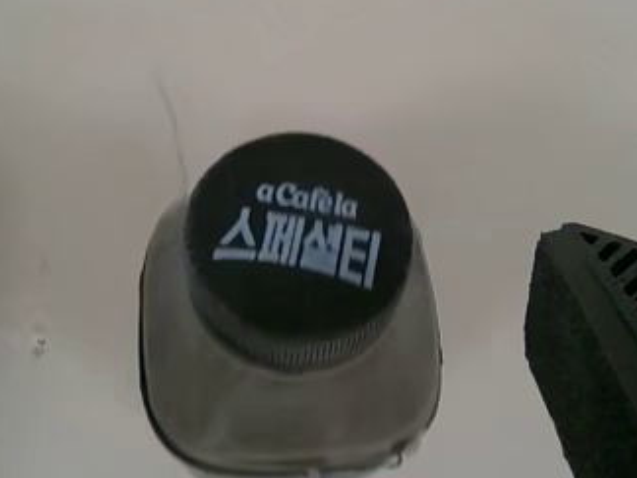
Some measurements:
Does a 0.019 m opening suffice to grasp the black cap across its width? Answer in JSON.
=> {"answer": false}
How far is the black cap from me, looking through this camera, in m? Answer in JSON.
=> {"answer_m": 0.127}
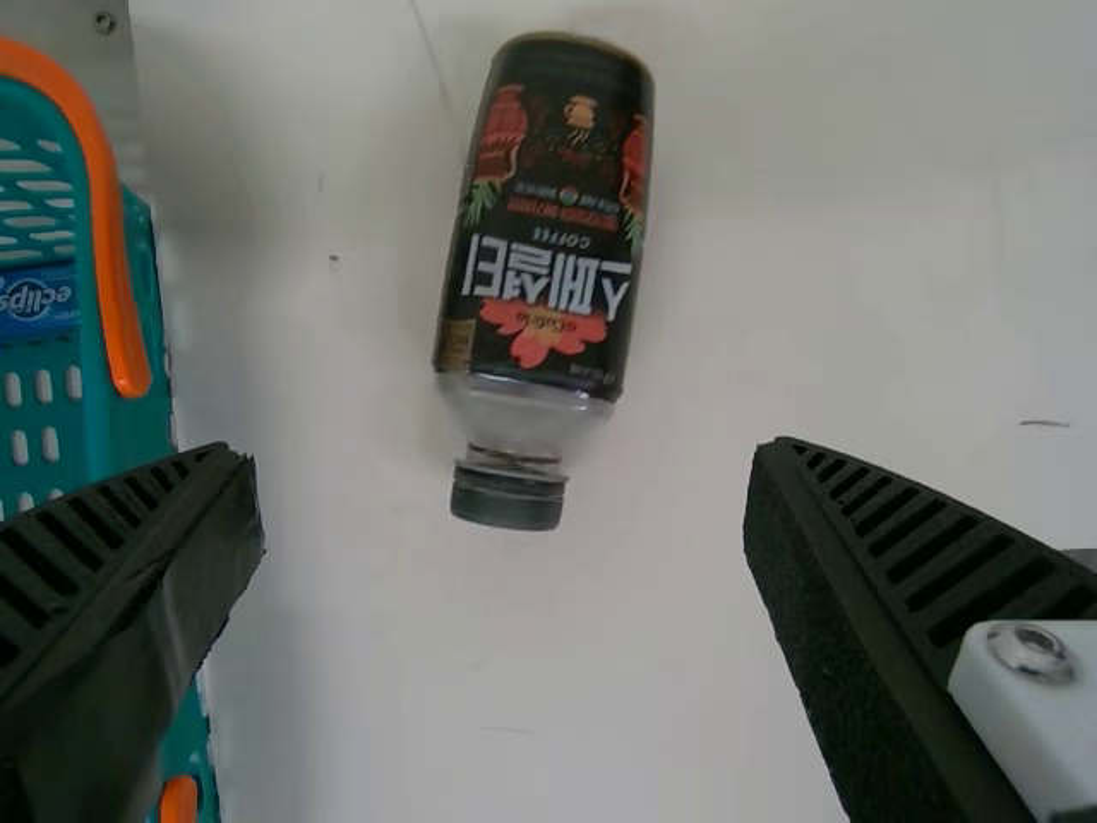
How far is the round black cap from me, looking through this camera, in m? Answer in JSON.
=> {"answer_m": 0.224}
